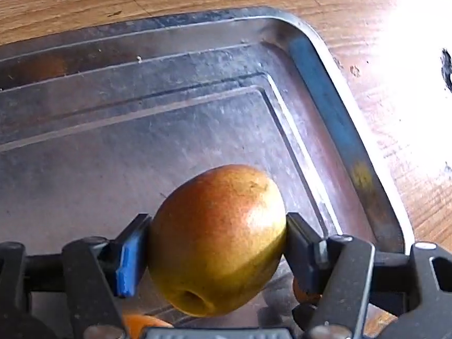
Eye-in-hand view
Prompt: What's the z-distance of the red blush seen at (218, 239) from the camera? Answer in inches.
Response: Close to 4.4 in.

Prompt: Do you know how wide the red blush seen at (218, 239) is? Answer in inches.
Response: 2.1 in

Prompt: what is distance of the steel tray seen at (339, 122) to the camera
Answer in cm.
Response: Close to 24.2 cm.

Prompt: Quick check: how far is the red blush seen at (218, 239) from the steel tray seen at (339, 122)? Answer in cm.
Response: Best guess: 15.6 cm.

